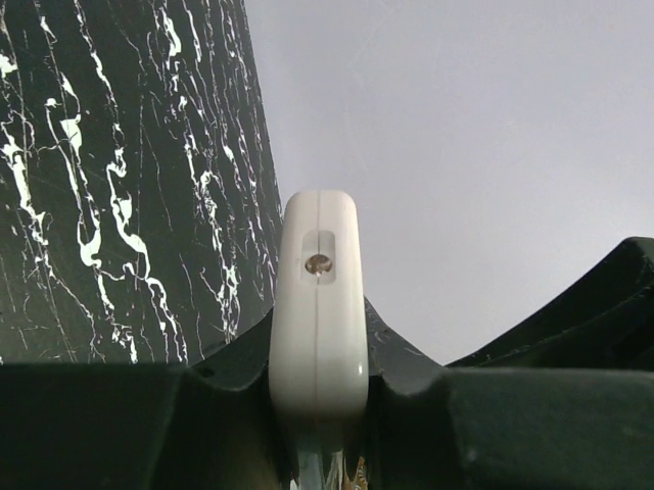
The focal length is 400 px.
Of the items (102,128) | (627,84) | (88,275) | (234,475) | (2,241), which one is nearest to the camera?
(234,475)

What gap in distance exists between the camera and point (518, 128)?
25.71 inches

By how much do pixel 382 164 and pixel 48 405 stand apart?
70.0 centimetres

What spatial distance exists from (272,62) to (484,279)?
1.767ft

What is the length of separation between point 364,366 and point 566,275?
0.767 metres

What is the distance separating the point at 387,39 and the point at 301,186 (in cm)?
28.4

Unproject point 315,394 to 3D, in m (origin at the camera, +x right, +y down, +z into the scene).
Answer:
(-0.002, 0.023, 0.062)

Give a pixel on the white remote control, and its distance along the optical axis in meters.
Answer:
(317, 306), 0.069 meters

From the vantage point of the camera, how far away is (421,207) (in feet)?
2.341

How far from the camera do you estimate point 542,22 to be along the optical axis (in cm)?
60.8

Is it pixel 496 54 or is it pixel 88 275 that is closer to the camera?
pixel 88 275

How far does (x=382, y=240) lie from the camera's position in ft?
2.431

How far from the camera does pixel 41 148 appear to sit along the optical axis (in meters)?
0.226

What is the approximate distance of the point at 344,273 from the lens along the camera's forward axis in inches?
2.93

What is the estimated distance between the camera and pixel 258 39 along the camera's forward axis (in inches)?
25.28

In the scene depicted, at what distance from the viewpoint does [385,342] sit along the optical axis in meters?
0.095

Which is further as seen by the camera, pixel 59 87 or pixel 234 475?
pixel 59 87

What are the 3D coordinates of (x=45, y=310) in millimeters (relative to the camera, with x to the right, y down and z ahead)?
(-156, 34, 218)
